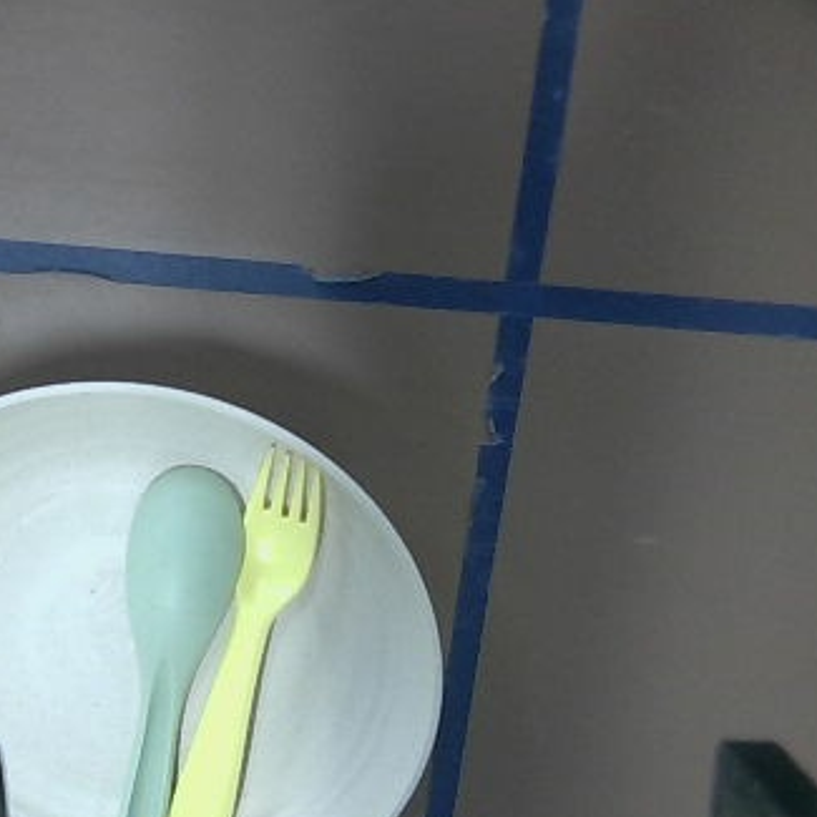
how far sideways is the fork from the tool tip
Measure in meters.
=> 0.011 m left
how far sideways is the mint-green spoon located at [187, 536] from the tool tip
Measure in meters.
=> 0.042 m left
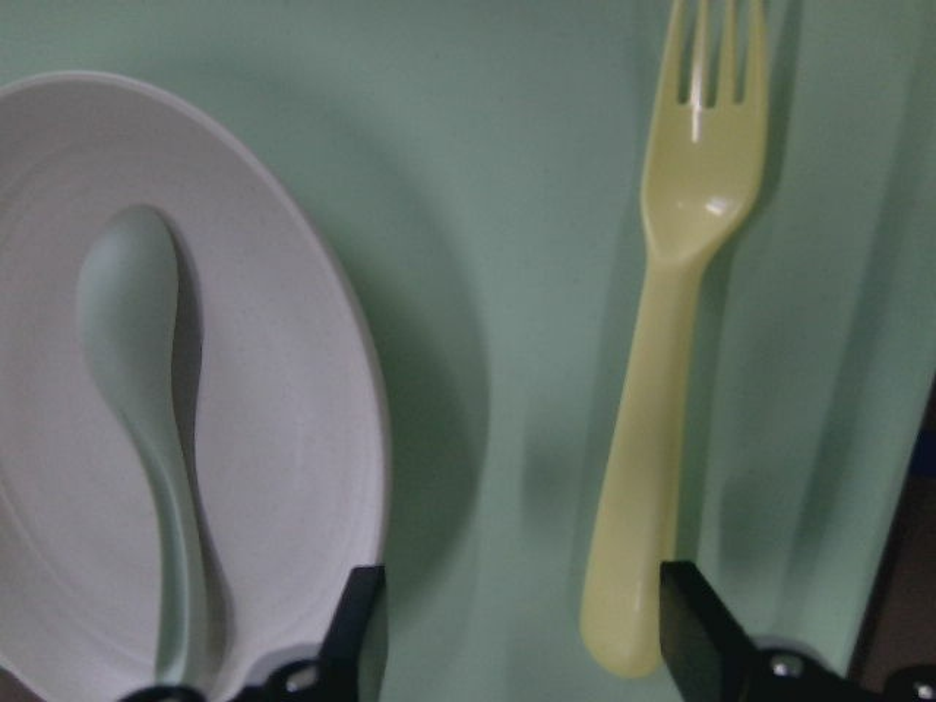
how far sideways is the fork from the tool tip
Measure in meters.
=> 0.039 m right
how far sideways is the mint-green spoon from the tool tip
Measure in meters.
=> 0.108 m left
